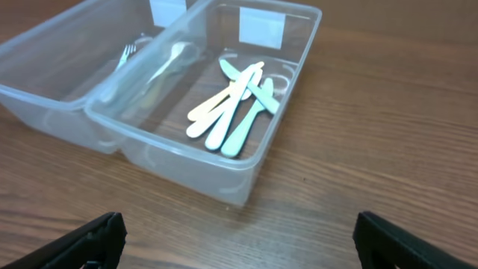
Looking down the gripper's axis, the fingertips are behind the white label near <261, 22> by 390 millimeters.
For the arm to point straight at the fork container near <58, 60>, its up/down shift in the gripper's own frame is 19 millimeters up.
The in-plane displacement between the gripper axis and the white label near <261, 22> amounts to 41 millimeters right and 72 millimeters up.
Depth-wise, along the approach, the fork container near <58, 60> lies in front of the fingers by 323 millimeters.
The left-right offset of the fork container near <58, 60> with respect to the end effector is 287 millimeters left.
